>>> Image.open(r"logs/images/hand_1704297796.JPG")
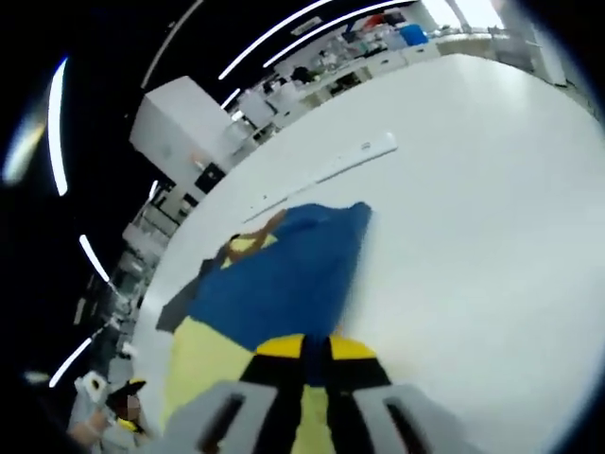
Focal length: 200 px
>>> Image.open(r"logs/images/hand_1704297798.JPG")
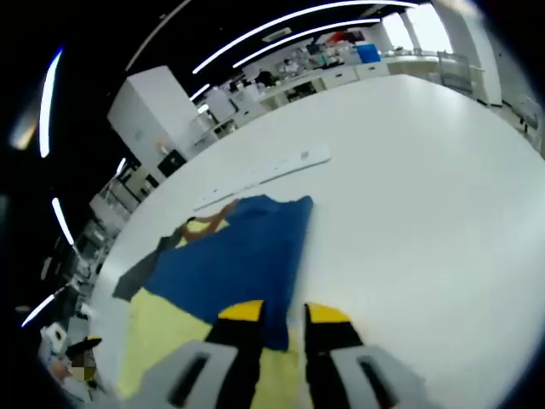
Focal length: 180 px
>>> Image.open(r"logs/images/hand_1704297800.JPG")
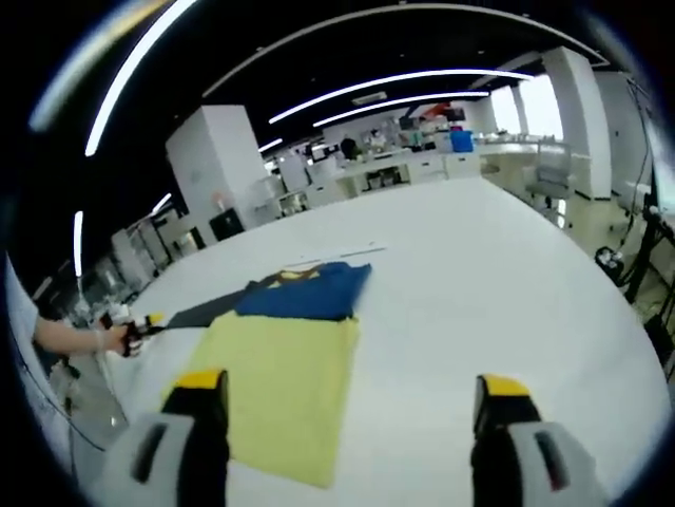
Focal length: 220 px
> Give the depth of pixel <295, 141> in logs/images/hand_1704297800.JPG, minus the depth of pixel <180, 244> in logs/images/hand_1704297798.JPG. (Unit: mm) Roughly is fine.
5400 mm.
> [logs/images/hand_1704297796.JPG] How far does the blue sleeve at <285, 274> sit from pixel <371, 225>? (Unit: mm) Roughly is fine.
88 mm.
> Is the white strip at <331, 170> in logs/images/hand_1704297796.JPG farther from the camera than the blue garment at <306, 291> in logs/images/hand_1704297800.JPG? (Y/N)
N.
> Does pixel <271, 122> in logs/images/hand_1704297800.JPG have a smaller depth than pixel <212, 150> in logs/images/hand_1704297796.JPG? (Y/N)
N.
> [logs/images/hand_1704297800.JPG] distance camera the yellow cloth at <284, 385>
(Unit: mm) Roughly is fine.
259 mm.
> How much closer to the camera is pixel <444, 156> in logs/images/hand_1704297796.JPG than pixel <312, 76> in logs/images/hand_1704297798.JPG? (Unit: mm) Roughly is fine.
1553 mm.
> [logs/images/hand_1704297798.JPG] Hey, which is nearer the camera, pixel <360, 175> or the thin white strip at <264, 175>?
Pixel <360, 175>.
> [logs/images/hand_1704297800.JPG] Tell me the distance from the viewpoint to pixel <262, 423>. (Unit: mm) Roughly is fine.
212 mm.
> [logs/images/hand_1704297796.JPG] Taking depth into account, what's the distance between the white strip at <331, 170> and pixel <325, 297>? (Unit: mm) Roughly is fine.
192 mm.
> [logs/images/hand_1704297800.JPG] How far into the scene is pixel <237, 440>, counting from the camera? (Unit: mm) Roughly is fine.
194 mm.
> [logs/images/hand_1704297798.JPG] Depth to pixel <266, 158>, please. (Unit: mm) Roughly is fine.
350 mm.
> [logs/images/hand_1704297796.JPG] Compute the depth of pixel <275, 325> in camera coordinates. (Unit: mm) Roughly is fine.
149 mm.
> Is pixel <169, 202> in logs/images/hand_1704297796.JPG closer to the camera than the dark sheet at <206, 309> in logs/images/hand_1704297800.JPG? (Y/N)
N.
